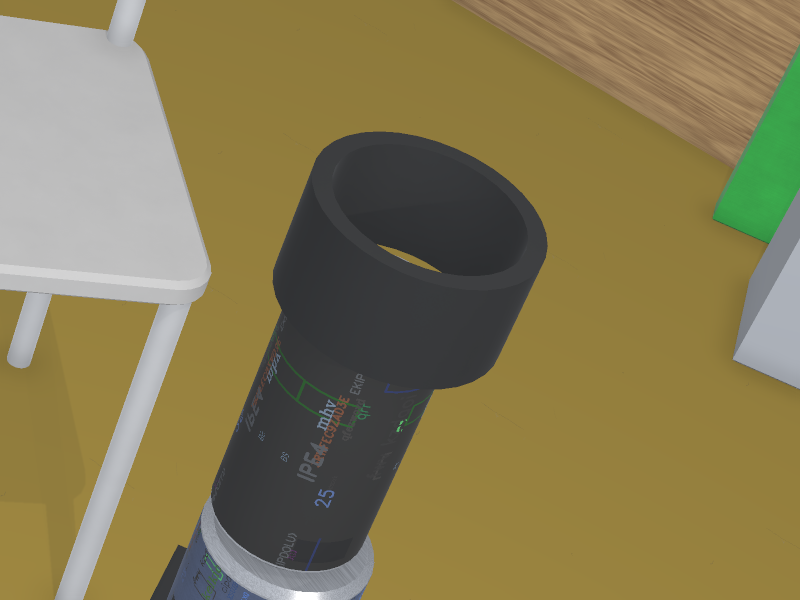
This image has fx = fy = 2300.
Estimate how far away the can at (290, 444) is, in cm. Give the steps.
Actual span ≈ 6.4 cm
Opposite edges: (238, 421), (387, 489)
Apparent span = √((387 - 238)² + (489 - 421)²) = 164 px
Depth = focal length · actual span / apparent span = 2300 · 6.4 / 164 = 89.8 cm
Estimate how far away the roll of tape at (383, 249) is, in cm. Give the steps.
Actual span ≈ 8.9 cm
Opposite edges: (297, 208), (518, 313)
Apparent span = √((518 - 297)² + (313 - 208)²) = 245 px
Depth = focal length · actual span / apparent span = 2300 · 8.9 / 245 = 83.6 cm
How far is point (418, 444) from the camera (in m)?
2.812
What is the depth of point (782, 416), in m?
3.119
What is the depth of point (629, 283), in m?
3.246
